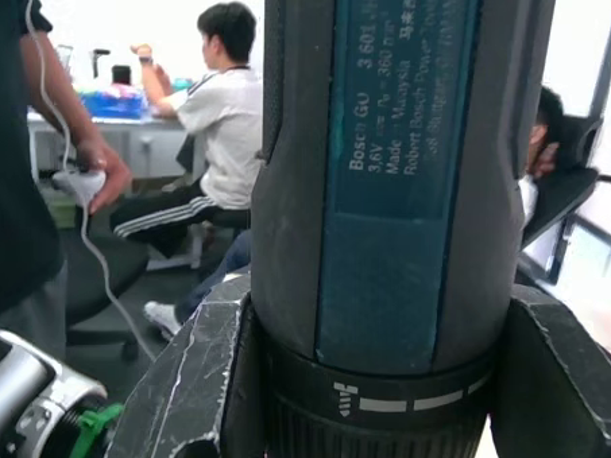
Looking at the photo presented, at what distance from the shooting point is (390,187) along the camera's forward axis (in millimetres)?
61

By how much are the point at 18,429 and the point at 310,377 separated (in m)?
0.29

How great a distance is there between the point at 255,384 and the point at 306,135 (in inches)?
1.41

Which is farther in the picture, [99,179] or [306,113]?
[99,179]

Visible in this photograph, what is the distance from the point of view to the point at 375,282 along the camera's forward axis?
0.07 metres

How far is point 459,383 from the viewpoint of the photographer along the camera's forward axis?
0.07 meters

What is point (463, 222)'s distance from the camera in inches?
2.46

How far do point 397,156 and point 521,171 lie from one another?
1.7 cm

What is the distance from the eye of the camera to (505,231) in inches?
2.58

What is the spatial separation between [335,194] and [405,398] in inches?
1.16

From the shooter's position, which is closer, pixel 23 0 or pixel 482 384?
pixel 482 384

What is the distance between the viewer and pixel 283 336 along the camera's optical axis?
0.237ft

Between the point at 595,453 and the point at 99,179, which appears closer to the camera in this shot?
the point at 595,453

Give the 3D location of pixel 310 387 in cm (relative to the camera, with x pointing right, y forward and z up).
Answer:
(0.1, 7.3, -2.1)

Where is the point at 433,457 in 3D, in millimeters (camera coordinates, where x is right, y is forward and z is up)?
(19, 77, -34)

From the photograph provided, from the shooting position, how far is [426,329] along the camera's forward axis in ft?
0.22

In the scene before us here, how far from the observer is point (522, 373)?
73 mm

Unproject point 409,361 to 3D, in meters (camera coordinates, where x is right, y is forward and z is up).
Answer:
(0.013, 0.068, -0.017)

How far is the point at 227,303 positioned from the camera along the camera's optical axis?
77 mm
